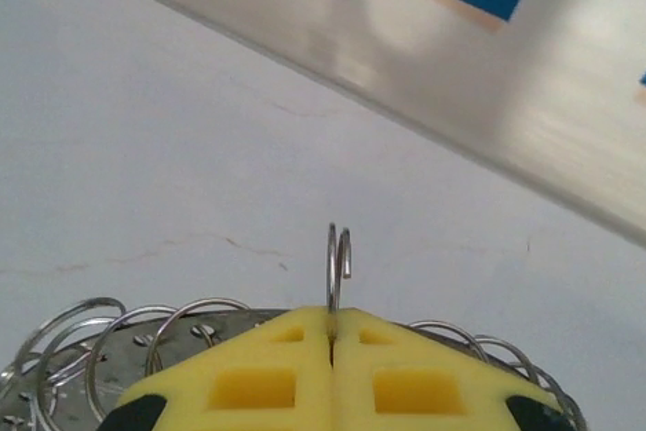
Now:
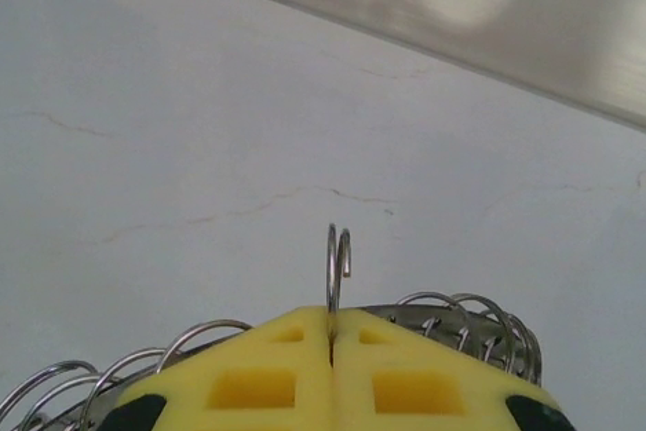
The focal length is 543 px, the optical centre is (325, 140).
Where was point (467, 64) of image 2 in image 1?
[379, 105]
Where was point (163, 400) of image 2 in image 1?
on the gripper
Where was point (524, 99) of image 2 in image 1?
[430, 150]
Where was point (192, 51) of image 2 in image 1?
[88, 63]
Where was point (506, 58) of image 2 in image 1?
[417, 104]
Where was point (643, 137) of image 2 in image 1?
[537, 198]
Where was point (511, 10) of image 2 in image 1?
[426, 59]
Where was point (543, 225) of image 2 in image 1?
[437, 287]
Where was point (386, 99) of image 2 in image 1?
[293, 138]
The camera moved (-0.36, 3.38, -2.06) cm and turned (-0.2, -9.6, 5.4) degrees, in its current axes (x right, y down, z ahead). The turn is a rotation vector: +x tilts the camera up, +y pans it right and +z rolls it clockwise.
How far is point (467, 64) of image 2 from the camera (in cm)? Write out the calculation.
In image 1: (379, 105)
Lens distortion: small
Corrected for the turn = (379, 105) rotated by (0.2, 9.6, -5.4) degrees = (469, 93)
Shift in y = 93 - 64 = 29 px
Pixels from centre = 93 - 140 = -47 px
Depth = (focal length * move down - pixels from centre * move ahead) / shift = (543 * 3.38 - (-47) * (-2.06)) / 29 = (1835.34 - 96.82) / 29 = 1738.52 / 29 = 59.9 cm
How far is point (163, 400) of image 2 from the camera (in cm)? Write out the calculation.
In image 1: it moves with the camera, so can't triangulate
Depth by eye ~ 6.3 cm
